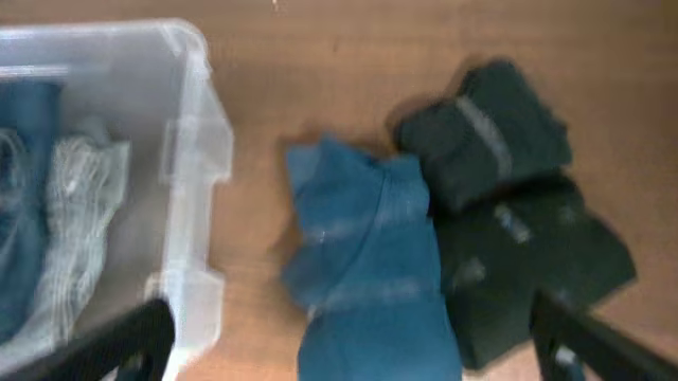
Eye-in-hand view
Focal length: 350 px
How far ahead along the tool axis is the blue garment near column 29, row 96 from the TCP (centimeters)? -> Something like 22.7cm.
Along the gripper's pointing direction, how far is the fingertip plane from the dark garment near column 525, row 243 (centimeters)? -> 17.2cm more.
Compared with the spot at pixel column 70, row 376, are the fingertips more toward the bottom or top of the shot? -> The fingertips are closer to the top edge than the spot at pixel column 70, row 376.
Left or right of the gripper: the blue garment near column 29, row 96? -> The answer is left.
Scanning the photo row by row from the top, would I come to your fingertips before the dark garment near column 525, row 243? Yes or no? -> No.
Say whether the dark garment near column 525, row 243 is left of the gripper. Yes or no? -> No.
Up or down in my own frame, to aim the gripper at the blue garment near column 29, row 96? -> You'd move up.
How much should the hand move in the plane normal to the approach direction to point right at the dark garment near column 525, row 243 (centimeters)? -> Go 15.9cm right and 9.0cm down.
